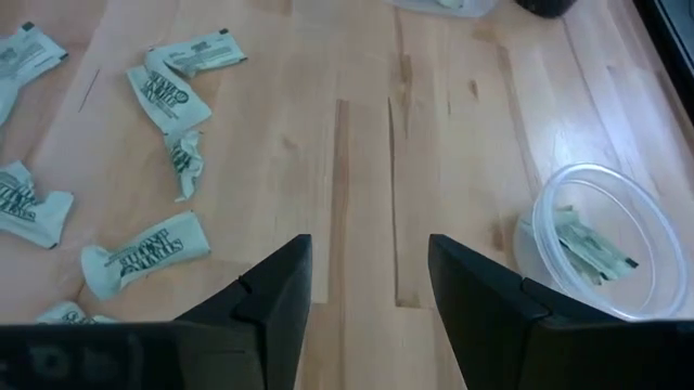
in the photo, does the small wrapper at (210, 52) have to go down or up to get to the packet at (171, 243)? down
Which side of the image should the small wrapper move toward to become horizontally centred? right
